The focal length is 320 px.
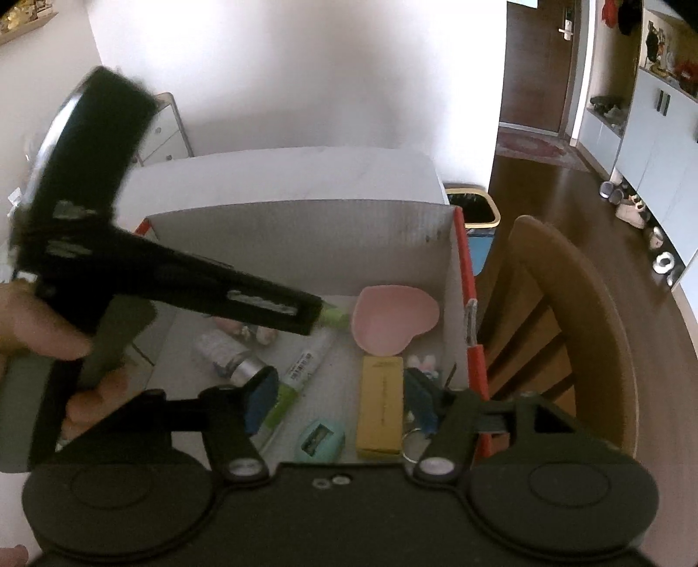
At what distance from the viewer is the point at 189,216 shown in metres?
0.26

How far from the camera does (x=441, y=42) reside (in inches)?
27.74

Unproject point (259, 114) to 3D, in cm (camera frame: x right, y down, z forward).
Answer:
(-32.6, -65.2, 93.5)

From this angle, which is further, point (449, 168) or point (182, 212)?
point (449, 168)

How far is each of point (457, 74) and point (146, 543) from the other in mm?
1115

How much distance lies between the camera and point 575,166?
2025 millimetres

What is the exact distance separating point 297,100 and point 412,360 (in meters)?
0.98

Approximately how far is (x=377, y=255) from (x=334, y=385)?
119mm

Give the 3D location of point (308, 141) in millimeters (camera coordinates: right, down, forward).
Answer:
(-161, -568, 1019)

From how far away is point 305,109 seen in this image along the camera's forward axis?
0.92 meters

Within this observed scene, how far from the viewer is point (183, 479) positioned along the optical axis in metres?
0.05

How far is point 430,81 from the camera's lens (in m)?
0.81

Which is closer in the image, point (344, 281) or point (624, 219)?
point (344, 281)

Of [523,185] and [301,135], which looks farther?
[523,185]

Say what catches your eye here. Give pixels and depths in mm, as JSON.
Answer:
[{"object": "box", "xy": [305, 227], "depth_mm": 272}]

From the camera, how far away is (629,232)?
1576mm

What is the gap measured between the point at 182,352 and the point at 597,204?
8.169 feet

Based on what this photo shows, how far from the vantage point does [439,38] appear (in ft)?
2.28
